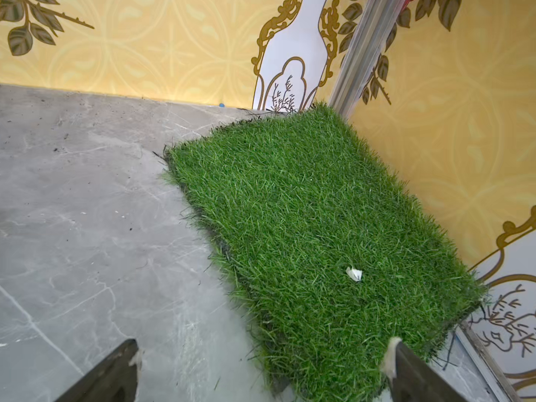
The small white scrap at (x=354, y=273) is to the right of the end effector, true? Reply YES or NO.
Answer: YES
how far forward must the claw go to be level with the small white scrap at (x=354, y=273)
Roughly is fine. Tell me briefly.
Answer: Around 133 mm forward.
